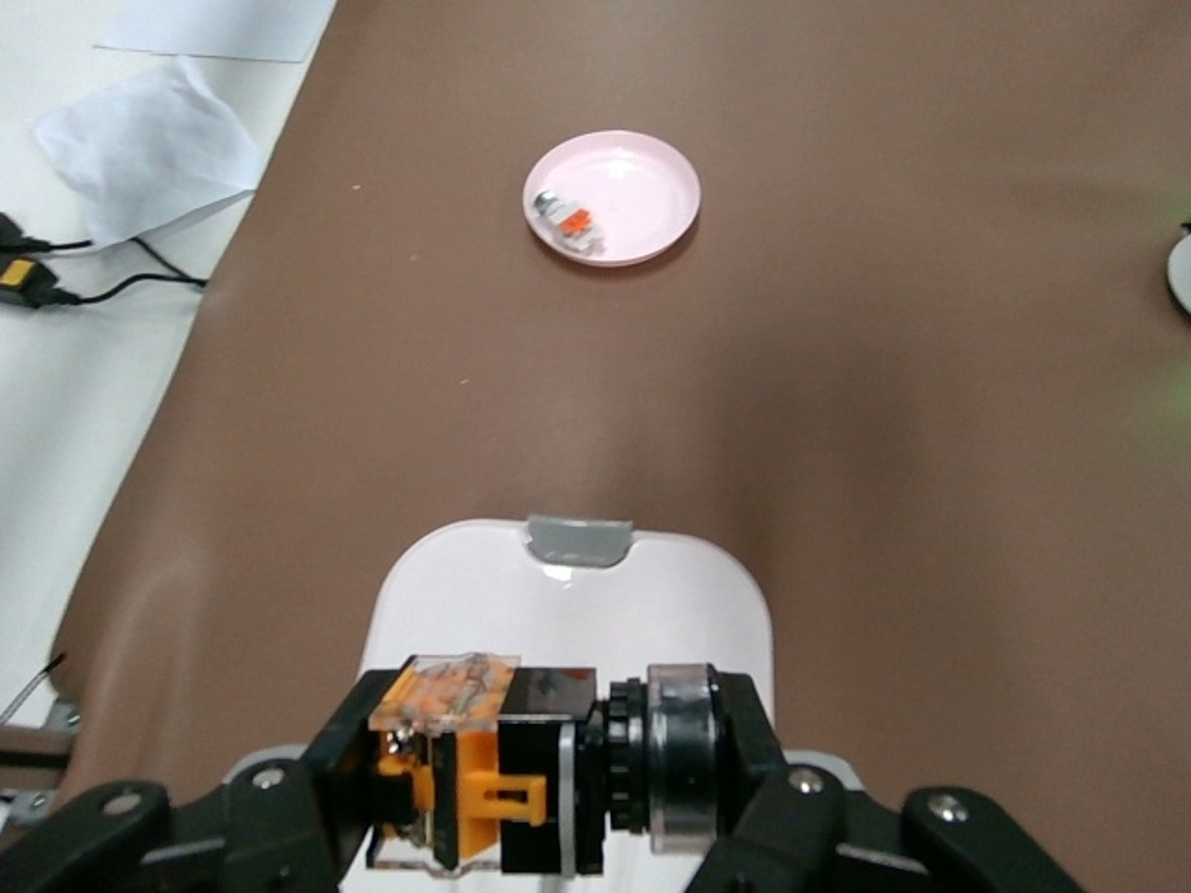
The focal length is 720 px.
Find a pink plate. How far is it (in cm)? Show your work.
Pixel: (629, 177)
Edges: (523, 198), (700, 198)
Apparent size = 700 - 523 = 177 px
Physical size ≈ 18.7 cm
Depth = focal length * physical size / apparent size = 720 * 18.7 / 177 = 76.1 cm
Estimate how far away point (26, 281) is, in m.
0.745
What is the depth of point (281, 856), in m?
0.087
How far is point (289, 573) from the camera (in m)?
0.603
